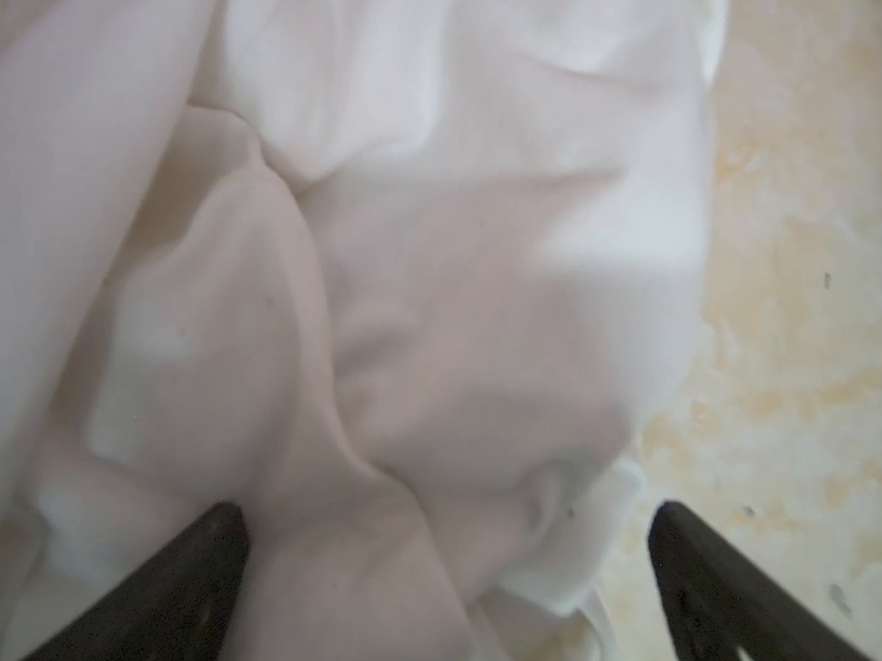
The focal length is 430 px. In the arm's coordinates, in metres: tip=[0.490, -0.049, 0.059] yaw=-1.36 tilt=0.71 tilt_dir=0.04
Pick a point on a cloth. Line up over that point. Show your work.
Cloth: at (288, 249)
Where the gripper would land: (442, 532)
Offset right in the image: about -0.034 m
Offset up in the image: about 0.055 m
Image right, in the arm's axes = (cos(yaw), sin(yaw)) = (cos(-1.36), sin(-1.36)) = (0.209, -0.978)
Image up, in the arm's axes = (-sin(yaw), cos(yaw)) = (0.978, 0.209)
Move = offset right * image right + offset up * image up = -0.034 * (0.209, -0.978) + 0.055 * (0.978, 0.209) = (0.047, 0.045) m
Goal = tip + move = (0.490, -0.049) + (0.047, 0.045) = (0.537, -0.004) m
Distance to move = sqrt(0.047^2 + 0.045^2) = 0.065 m
Lined up before moving (within 0.02 m)? 0.065 >= 0.02, so no
